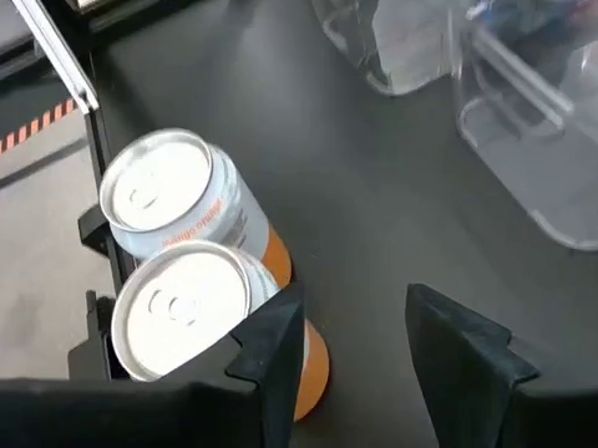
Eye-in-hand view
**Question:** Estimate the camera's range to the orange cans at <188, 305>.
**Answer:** 154 millimeters

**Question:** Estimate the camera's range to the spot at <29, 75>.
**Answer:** 505 millimeters

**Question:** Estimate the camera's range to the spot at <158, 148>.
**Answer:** 200 millimeters

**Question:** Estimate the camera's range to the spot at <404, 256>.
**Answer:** 270 millimeters

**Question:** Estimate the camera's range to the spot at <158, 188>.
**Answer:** 187 millimeters

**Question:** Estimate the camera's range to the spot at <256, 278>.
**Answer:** 159 millimeters

